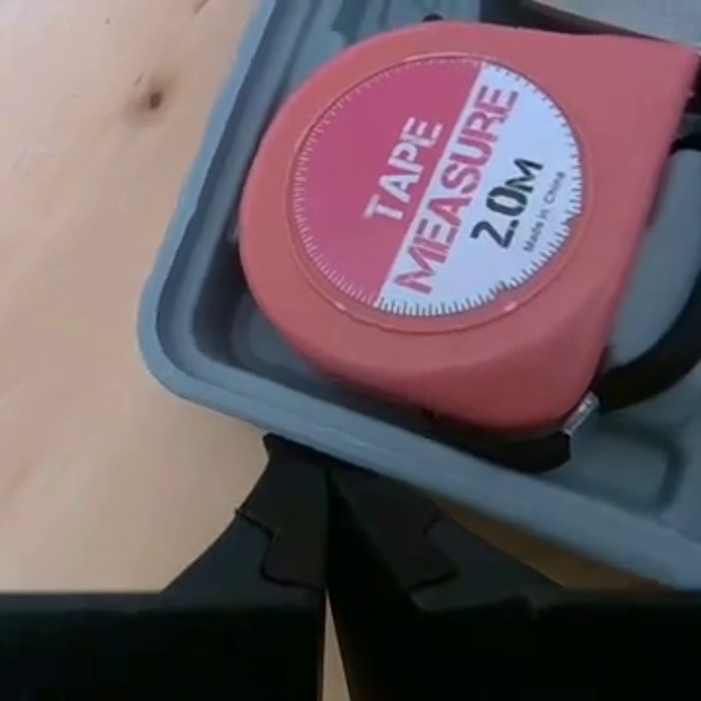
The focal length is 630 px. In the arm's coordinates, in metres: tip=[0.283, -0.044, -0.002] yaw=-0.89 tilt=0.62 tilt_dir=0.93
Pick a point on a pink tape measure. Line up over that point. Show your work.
Pink tape measure: pixel (448, 215)
Going straight down, the gripper lands at: (321, 471)
Error right in the picture ≈ 0.021 m
Error up in the picture ≈ 0.029 m
Picture right, in the arm's axes = (cos(yaw), sin(yaw)) = (cos(-0.89), sin(-0.89)) = (0.629, -0.777)
Picture up, in the arm's axes = (-sin(yaw), cos(yaw)) = (0.777, 0.629)
Move = error right * picture right + error up * picture up = 0.021 * (0.629, -0.777) + 0.029 * (0.777, 0.629) = (0.036, 0.002) m
Goal = tip + move = (0.283, -0.044) + (0.036, 0.002) = (0.319, -0.042) m
Length of the move = sqrt(0.036^2 + 0.002^2) = 0.036 m
Lined up before moving (within 0.02 m)? 0.036 >= 0.02, so no
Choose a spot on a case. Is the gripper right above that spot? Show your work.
Case: pixel (244, 398)
Going straight down, the gripper lands at: (321, 471)
Error right in the picture ≈ -0.009 m
Error up in the picture ≈ 0.009 m
Picture right, in the arm's axes = (cos(yaw), sin(yaw)) = (cos(-0.89), sin(-0.89)) = (0.629, -0.777)
Picture up, in the arm's axes = (-sin(yaw), cos(yaw)) = (0.777, 0.629)
Move = error right * picture right + error up * picture up = -0.009 * (0.629, -0.777) + 0.009 * (0.777, 0.629) = (0.001, 0.013) m
Goal = tip + move = (0.283, -0.044) + (0.001, 0.013) = (0.284, -0.031) m
Length of the move = sqrt(0.001^2 + 0.013^2) = 0.013 m
Lined up (within 0.02 m)? 0.013 < 0.02, so yes
